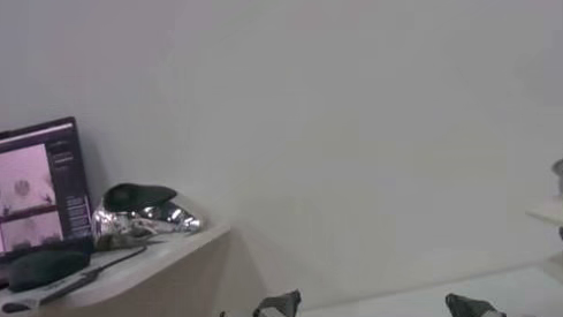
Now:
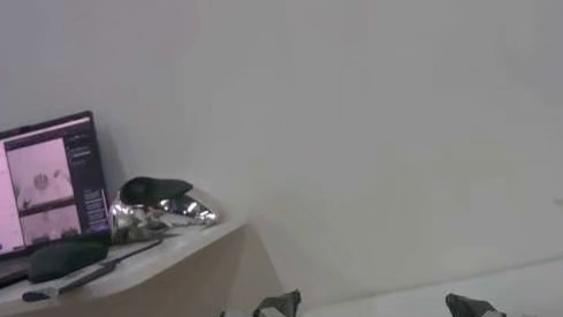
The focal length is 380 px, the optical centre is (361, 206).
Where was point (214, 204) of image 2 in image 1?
[199, 211]
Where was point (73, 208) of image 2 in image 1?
[55, 214]
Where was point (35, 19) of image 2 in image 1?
[15, 23]
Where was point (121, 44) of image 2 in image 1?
[104, 50]
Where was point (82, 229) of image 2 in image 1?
[64, 236]
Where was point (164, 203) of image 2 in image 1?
[148, 210]
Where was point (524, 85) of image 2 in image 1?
[503, 96]
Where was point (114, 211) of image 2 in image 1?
[97, 217]
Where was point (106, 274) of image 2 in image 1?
[88, 284]
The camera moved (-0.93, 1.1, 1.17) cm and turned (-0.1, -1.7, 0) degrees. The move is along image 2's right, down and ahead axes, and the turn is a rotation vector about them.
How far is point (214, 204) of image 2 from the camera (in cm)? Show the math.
Match in image 1: (199, 211)
Lens distortion: small
Without the rotation = (199, 211) rotated by (0.1, 1.7, 0) degrees = (212, 210)
Shift in y = 210 − 204 = 6 px, too small to triangulate
Estimated depth ≈ 71.5 cm
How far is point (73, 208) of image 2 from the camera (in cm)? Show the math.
Match in image 1: (55, 214)
Lens distortion: small
Without the rotation = (55, 214) rotated by (0.1, 1.7, 0) degrees = (73, 213)
Shift in y = 213 − 208 = 5 px, too small to triangulate
Estimated depth ≈ 70.4 cm
